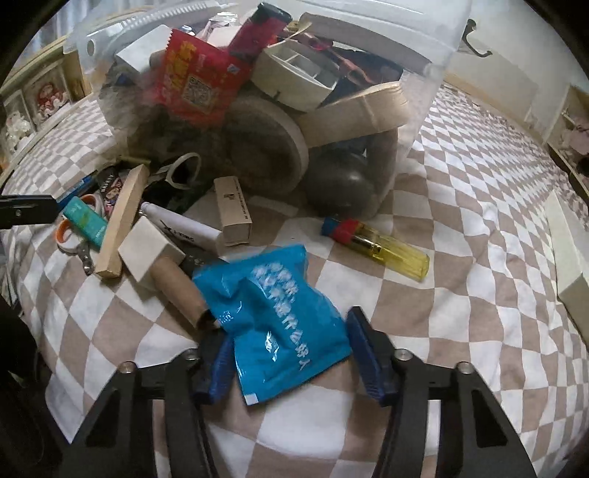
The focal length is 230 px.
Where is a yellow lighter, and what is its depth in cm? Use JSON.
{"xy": [386, 246], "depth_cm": 15.8}
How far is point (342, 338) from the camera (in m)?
0.109
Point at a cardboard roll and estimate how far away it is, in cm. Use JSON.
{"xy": [180, 291], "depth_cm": 11.0}
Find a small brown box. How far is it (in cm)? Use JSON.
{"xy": [233, 210], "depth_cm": 15.4}
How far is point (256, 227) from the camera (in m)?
0.166
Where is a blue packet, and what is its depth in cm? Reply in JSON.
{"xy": [272, 316], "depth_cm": 9.8}
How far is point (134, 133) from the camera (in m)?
0.176
